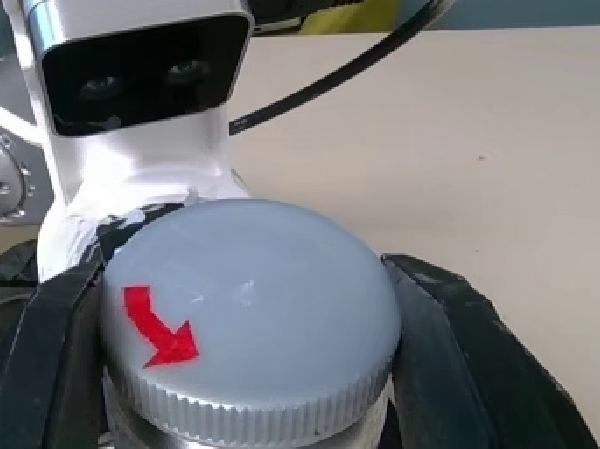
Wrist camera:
Find out if point <88, 366> is farther than 200 mm from the camera
=> No.
Camera-to-point <237, 432> range? [mm] Reply in plain English.
=> The depth is 102 mm.
How far is point <133, 161> from me, looking through this camera? [mm] Reply in plain English.
=> Maybe 194 mm.
